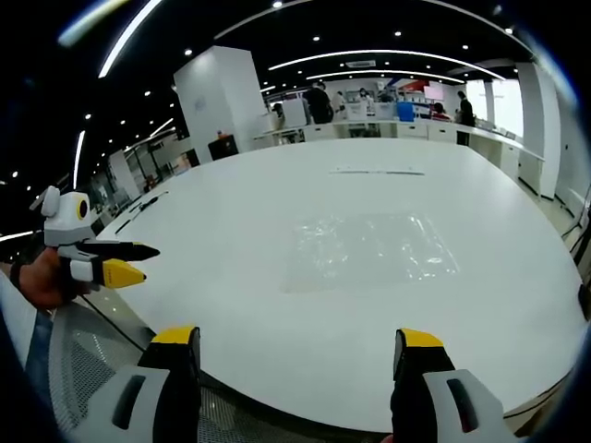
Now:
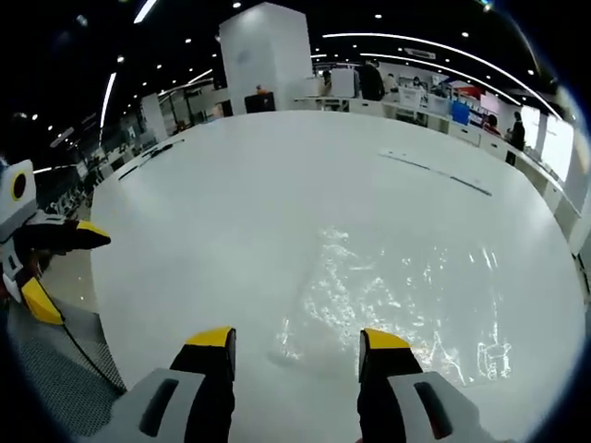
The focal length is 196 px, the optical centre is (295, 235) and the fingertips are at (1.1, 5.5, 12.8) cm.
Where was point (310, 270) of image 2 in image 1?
[291, 258]
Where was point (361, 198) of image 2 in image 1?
[319, 203]
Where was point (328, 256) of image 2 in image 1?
[303, 240]
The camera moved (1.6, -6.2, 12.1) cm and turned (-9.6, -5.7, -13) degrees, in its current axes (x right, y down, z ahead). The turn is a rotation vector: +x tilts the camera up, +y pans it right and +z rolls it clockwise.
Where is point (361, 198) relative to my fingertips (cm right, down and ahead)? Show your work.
Match in image 1: (319, 203)
Lens distortion: too large to triangulate
Depth by eye: about 27.2 cm
Right of the camera: about 9.7 cm
Down from the camera: about -5.3 cm
Offset = (right, down, depth) - fingertips = (9.7, -5.3, 27.2) - (1.1, 5.5, 12.8) = (8.6, -10.8, 14.4) cm
Between the fingers? no
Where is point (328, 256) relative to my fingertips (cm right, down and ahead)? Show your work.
Match in image 1: (303, 240)
Lens distortion: small
Without the rotation = (303, 240) rotated by (9.6, 5.7, 13) degrees = (325, 211)
Disparity in y = 211 - 256 = -45 px
Pixels from centre = 211 - 235 = -24 px
Depth = (focal length * move down - pixels from centre * move ahead) / disparity = (196 * (-6.2) - (-24) * 12.1) / (-45) = (-1215.2 - (-290.4)) / (-45) = -924.8 / (-45) = 20.6 cm
Right of the camera = (x - centre x) * depth / focal length = (328 - 295) * 20.6 / 196 = 3.5 cm
Down from the camera = (y - centre y) * depth / focal length = (256 - 235) * 20.6 / 196 = 2.2 cm
Offset = (right, down, depth) - fingertips = (3.5, 2.2, 20.6) - (1.1, 5.5, 12.8) = (2.4, -3.3, 7.8) cm
Between the fingers? no
